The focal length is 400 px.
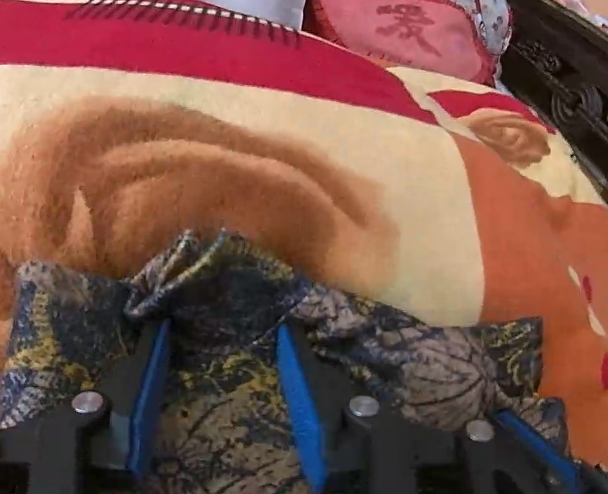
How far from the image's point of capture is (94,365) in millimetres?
87

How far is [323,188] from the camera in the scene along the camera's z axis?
13.2 cm

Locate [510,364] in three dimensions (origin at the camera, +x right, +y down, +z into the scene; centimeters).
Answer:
(8.6, 4.7, 14.0)

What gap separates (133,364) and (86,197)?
0.052 metres

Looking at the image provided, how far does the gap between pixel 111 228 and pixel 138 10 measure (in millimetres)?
184

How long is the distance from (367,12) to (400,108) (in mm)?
504

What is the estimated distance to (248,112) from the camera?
5.74 inches

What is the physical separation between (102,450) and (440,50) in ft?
2.375

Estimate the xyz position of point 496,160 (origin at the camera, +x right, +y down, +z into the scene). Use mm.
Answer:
(123, -51, 223)

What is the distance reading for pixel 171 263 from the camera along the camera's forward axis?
0.103 m

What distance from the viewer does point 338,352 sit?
11.1cm

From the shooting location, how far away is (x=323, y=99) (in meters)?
0.181

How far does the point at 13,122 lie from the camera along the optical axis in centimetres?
10.3

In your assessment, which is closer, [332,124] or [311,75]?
[332,124]

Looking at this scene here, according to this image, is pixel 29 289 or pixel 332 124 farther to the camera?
pixel 332 124

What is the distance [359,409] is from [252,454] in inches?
1.15

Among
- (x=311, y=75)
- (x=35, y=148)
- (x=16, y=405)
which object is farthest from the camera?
(x=311, y=75)

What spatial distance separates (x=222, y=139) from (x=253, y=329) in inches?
2.49

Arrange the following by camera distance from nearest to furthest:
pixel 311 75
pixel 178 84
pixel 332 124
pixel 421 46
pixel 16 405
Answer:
pixel 16 405, pixel 178 84, pixel 332 124, pixel 311 75, pixel 421 46

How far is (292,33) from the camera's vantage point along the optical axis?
0.827ft

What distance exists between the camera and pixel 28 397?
0.071m

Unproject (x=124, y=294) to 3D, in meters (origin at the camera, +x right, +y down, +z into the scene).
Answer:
(-0.049, 0.014, 0.101)

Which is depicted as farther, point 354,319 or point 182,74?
point 182,74
